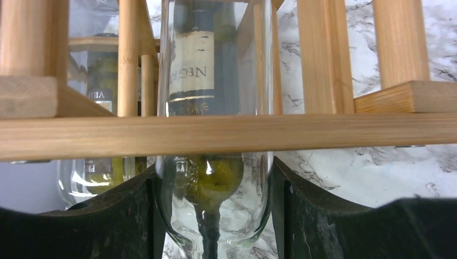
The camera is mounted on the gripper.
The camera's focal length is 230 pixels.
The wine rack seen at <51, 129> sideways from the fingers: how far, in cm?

left by 3.2 centimeters

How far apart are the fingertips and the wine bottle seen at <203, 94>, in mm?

61 millimeters

